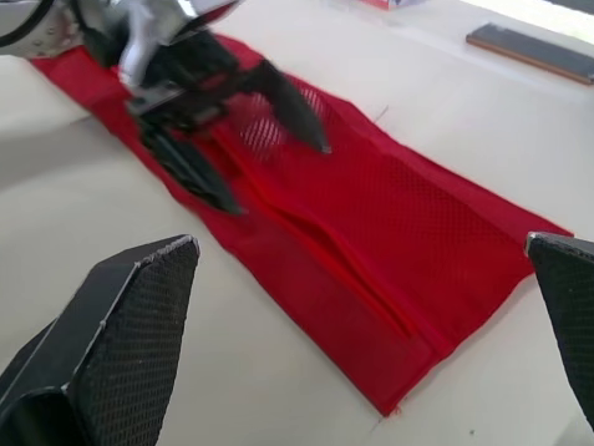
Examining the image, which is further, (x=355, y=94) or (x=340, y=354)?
(x=355, y=94)

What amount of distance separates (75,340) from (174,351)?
27mm

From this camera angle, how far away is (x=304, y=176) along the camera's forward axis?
1.106 ft

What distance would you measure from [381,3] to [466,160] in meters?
0.358

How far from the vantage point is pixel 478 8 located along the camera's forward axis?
689mm

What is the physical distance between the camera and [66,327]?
6.5 cm

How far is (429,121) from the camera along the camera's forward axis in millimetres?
425

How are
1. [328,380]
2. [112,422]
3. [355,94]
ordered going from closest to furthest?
[112,422] < [328,380] < [355,94]

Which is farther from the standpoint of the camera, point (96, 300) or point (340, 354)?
point (340, 354)

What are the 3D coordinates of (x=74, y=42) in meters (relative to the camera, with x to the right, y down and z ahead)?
(-0.150, -0.121, 0.328)

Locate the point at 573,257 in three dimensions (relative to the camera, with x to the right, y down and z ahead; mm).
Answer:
(48, 6, 83)

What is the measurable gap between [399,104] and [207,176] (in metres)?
0.225

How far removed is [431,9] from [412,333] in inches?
22.21

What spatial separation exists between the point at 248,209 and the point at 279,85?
0.334 feet

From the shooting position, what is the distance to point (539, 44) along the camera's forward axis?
580 mm

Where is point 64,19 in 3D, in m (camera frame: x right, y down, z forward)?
(-0.146, -0.128, 0.307)

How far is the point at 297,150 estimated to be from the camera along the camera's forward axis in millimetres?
359

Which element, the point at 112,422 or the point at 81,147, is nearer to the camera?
the point at 112,422

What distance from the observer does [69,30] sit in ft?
1.038

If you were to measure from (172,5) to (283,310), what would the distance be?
165mm

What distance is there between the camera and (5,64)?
455 mm

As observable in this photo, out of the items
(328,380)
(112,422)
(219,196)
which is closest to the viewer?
(112,422)

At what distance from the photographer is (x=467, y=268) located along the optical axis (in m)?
0.280
